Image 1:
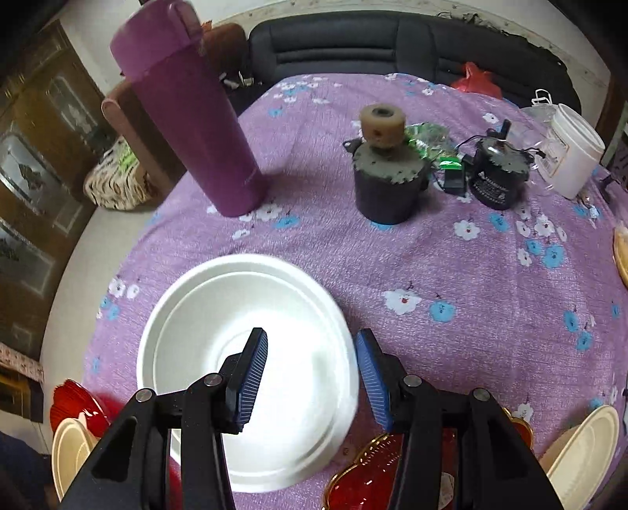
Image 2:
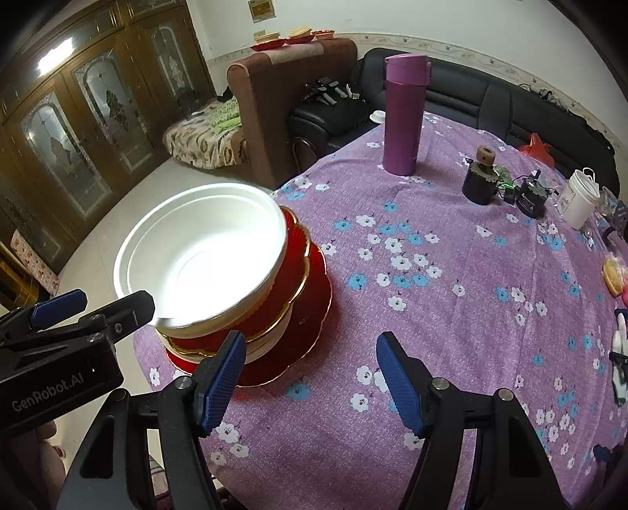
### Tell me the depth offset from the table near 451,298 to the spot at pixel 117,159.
about 1596 millimeters

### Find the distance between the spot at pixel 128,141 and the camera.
about 1875 millimeters

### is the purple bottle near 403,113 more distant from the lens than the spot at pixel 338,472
yes

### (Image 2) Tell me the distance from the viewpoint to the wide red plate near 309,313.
about 226 millimeters

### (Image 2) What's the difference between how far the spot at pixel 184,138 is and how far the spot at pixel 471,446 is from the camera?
about 1543 millimeters

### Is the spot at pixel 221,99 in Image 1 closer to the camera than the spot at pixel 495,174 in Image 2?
yes

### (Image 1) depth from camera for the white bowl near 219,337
about 175 millimeters

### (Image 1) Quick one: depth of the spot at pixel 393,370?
about 83 millimeters

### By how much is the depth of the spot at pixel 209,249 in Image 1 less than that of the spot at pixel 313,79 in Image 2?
894 millimeters

